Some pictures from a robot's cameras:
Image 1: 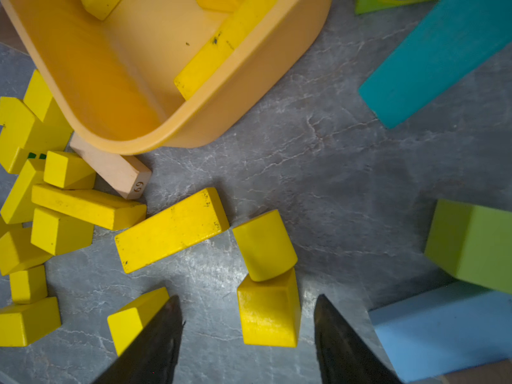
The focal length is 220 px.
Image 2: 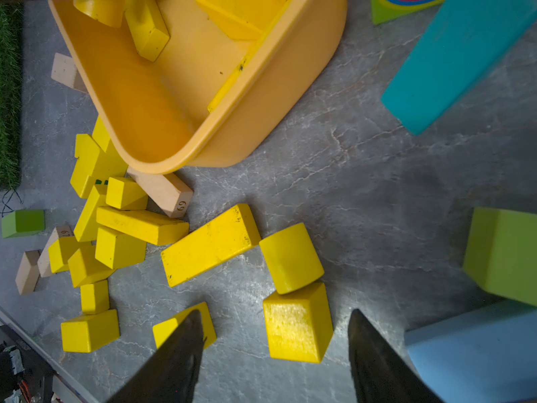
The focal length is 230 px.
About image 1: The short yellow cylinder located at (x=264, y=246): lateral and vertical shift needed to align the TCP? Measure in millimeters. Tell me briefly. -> That's 10 mm to the right and 8 mm up.
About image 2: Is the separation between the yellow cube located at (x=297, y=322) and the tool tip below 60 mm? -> Yes
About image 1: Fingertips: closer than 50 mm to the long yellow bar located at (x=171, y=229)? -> No
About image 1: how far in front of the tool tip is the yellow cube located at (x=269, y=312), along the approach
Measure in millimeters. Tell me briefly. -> It's 13 mm.
